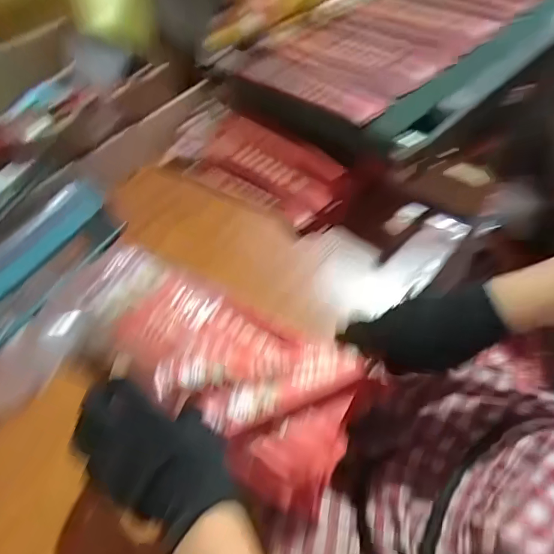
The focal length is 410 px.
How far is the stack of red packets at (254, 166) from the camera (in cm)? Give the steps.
Opposite edges: (180, 127), (340, 206)
Real span ≈ 28.5 cm
Apparent span = √((340 − 180)² + (206 − 127)²) = 178 px
Distance from the camera = focal length × real span ÷ apparent span = 410 × 28.5 ÷ 178 = 65.6 cm
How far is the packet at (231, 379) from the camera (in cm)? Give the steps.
Opposite edges: (88, 303), (345, 426)
Real span ≈ 28.6 cm
Apparent span = √((345 − 88)² + (426 − 303)²) = 285 px
Distance from the camera = focal length × real span ÷ apparent span = 410 × 28.6 ÷ 285 = 41.1 cm
